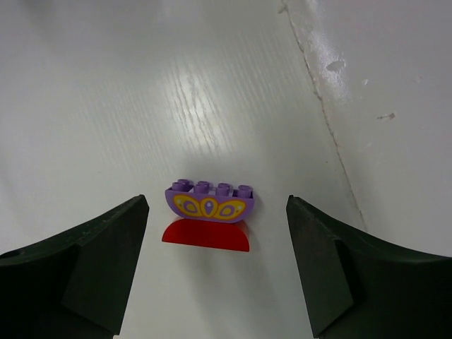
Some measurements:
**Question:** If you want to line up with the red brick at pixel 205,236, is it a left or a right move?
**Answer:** That's left.

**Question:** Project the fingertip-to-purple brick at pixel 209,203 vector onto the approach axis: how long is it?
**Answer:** About 1.0 inches.

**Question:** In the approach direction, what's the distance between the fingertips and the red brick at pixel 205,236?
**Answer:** The red brick at pixel 205,236: 0.5 inches.

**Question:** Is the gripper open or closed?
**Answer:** The gripper is open.

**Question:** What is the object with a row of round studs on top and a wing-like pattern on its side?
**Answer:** a toy building brick

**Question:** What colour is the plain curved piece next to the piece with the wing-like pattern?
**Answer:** The plain curved piece is red.

